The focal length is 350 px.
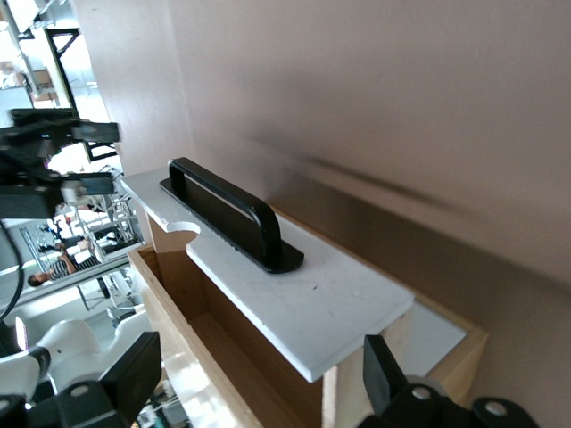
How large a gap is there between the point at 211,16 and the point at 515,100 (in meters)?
0.41

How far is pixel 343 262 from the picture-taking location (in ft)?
0.73

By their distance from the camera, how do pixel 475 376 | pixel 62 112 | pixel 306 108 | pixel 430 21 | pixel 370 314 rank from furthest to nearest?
pixel 62 112
pixel 306 108
pixel 475 376
pixel 430 21
pixel 370 314

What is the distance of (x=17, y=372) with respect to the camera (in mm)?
679

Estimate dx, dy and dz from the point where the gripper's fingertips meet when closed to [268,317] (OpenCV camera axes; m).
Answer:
(0.000, -0.006, 0.018)

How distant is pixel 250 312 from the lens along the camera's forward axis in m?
0.19

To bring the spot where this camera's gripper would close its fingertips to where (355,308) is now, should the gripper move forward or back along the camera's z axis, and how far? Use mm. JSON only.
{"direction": "forward", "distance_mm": 23}

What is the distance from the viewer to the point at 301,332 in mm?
173

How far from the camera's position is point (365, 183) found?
1.134ft

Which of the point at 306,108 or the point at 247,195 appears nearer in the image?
the point at 247,195

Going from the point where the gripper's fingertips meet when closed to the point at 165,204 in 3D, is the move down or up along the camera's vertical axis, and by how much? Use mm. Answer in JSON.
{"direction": "up", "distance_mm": 70}

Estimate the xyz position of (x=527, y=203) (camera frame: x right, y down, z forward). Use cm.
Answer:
(16.2, -0.8, 23.1)

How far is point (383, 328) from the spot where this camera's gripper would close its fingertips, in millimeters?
64

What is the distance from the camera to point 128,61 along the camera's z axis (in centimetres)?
82.8

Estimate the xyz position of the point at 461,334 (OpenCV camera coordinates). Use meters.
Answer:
(0.147, 0.101, 0.290)

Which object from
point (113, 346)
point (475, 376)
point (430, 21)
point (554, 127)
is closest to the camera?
point (554, 127)

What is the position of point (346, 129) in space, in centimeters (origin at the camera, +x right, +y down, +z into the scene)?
(5.8, -8.5, 34.1)

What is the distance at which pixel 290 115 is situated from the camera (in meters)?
0.41

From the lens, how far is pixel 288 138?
423mm

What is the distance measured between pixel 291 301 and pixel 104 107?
1286 millimetres

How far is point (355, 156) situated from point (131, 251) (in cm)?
29.3

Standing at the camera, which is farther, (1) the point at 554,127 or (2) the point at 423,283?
(2) the point at 423,283

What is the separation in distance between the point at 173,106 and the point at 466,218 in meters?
0.60

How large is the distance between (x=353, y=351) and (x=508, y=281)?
6.46 inches

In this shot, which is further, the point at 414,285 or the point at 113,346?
the point at 113,346

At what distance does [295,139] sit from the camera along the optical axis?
41.2 cm

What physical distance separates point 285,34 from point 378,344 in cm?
33.6
